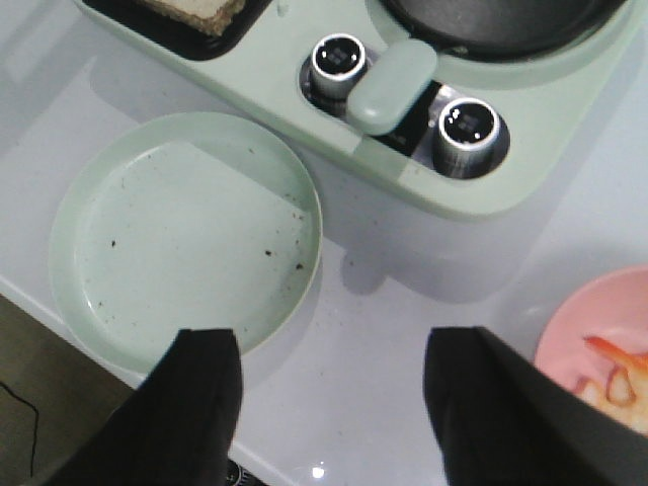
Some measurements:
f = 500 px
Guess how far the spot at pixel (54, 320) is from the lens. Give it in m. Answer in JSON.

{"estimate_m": 0.351}

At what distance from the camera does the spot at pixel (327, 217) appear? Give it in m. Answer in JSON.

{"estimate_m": 0.344}

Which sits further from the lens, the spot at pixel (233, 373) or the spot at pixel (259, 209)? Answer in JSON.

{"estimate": "spot at pixel (259, 209)"}

